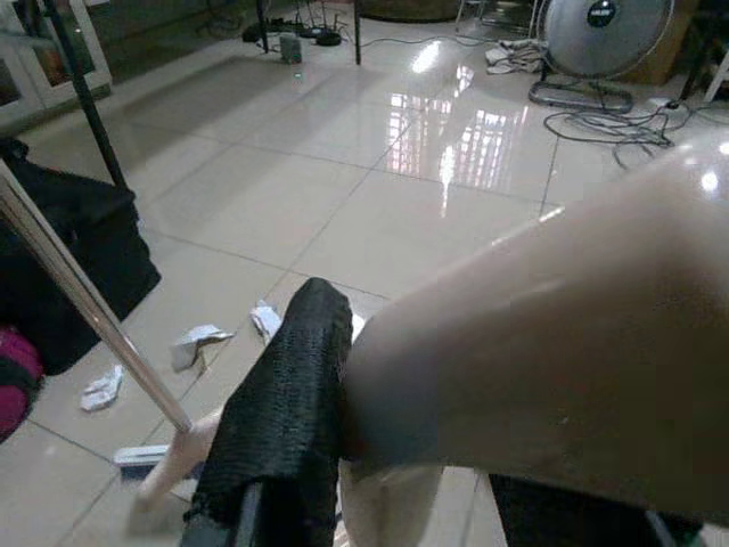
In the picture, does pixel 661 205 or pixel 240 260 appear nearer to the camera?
pixel 661 205

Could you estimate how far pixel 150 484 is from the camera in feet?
2.013

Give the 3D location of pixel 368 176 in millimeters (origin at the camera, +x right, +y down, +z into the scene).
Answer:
(12, -292, 1410)

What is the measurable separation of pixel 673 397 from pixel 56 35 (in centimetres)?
143.9

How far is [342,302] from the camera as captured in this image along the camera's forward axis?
9.4 cm

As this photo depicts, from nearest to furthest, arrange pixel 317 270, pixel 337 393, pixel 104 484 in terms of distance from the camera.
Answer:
pixel 337 393 → pixel 104 484 → pixel 317 270

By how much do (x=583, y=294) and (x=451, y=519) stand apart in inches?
27.36

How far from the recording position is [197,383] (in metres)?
0.861

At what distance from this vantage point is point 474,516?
66.6cm

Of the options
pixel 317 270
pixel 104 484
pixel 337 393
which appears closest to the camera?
pixel 337 393

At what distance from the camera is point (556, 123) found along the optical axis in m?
1.648

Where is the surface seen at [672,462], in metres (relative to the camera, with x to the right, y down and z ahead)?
(0.048, 0.029, 0.071)

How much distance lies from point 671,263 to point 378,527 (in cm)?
7.3

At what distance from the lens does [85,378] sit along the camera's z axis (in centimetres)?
88.2

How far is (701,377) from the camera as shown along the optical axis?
69 millimetres

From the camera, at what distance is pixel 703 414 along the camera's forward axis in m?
0.069

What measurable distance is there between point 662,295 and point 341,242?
1.101m

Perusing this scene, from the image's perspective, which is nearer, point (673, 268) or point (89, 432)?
point (673, 268)

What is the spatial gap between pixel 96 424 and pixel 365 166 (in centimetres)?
99.8

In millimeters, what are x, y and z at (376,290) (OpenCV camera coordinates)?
(27, 41, 1022)

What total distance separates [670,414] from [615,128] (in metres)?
1.830

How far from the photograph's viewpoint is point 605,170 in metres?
1.398
